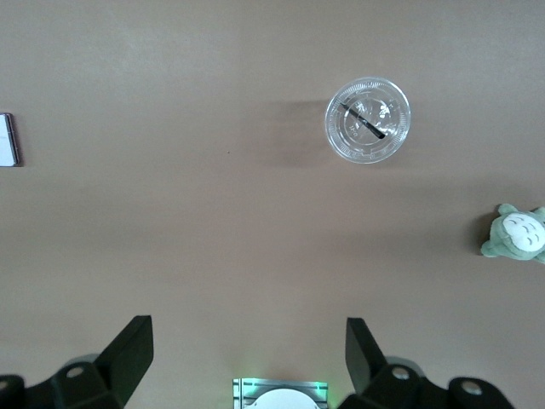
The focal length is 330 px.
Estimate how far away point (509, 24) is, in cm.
46.8
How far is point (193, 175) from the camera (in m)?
0.55
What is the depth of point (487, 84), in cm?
49.2
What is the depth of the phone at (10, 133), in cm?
53.9
